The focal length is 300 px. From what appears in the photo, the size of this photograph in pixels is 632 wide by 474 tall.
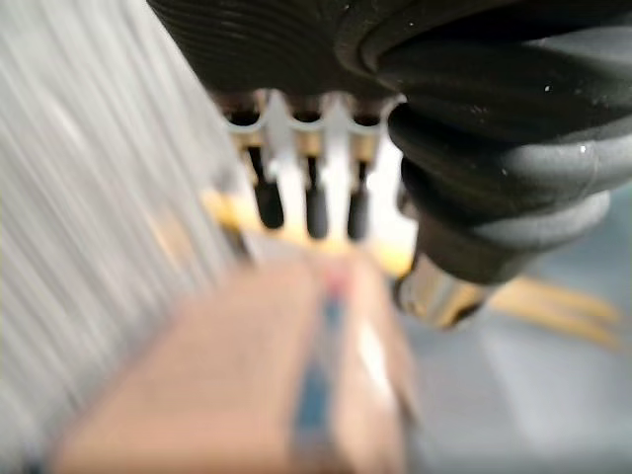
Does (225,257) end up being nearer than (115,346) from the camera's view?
No

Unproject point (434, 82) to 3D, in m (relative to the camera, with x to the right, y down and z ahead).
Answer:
(0.026, -0.039, 0.072)

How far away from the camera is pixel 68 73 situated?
2.468ft

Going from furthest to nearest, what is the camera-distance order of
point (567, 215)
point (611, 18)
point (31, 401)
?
1. point (31, 401)
2. point (567, 215)
3. point (611, 18)

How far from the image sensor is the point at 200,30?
0.338ft

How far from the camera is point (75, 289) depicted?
67.2 centimetres

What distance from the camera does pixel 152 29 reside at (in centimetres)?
105.8

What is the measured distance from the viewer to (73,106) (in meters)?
0.751

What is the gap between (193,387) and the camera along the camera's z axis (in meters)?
0.453

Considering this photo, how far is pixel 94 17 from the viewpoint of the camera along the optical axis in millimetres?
851

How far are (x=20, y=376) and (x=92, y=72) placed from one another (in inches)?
30.41

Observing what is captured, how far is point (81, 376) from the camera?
607 mm

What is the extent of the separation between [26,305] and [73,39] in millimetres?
692

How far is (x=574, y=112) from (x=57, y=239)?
2.868 feet

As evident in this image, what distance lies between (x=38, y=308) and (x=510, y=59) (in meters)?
0.834

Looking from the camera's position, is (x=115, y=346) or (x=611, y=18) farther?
(x=115, y=346)

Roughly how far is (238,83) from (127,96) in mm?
1075

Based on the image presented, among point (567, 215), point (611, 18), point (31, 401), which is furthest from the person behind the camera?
point (31, 401)

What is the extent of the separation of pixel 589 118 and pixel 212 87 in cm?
12.9

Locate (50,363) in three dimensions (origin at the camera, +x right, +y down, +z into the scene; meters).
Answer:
(-0.560, 0.235, 0.604)

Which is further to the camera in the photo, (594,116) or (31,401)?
(31,401)

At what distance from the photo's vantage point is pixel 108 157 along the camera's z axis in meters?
0.823

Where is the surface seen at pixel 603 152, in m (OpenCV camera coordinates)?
(0.065, -0.022, 0.071)
